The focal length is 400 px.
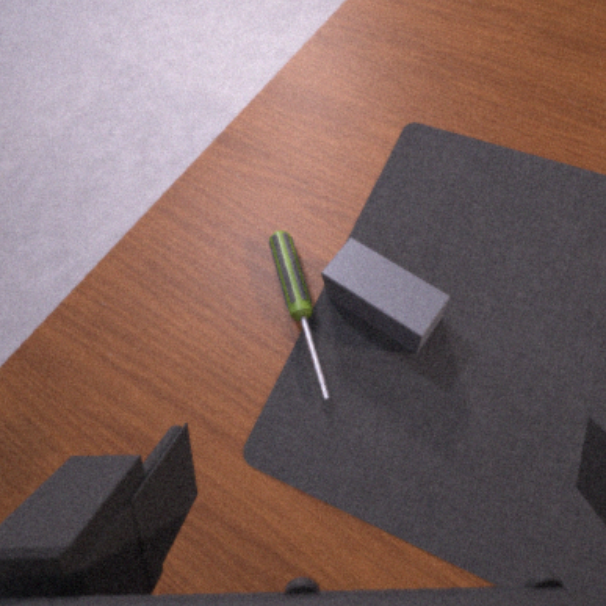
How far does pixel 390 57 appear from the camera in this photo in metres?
0.394

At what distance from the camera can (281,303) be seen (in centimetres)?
30.9

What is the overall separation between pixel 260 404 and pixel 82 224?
1339 millimetres

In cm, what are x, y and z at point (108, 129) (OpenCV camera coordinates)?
(-66.8, -60.5, 156.1)

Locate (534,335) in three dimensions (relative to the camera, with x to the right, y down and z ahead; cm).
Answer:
(16.3, 2.4, 26.3)

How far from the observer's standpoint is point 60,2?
191.3 centimetres

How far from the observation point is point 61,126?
1604 millimetres

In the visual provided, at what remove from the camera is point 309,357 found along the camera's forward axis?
287 mm

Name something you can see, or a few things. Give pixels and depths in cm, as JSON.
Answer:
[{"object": "screwdriver", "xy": [295, 292], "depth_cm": 29.0}, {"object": "block", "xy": [384, 295], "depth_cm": 25.4}]

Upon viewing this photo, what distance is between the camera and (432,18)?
40.7 centimetres

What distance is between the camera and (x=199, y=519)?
0.850 ft

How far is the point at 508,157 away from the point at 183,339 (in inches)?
11.77

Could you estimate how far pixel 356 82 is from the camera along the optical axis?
0.388 meters
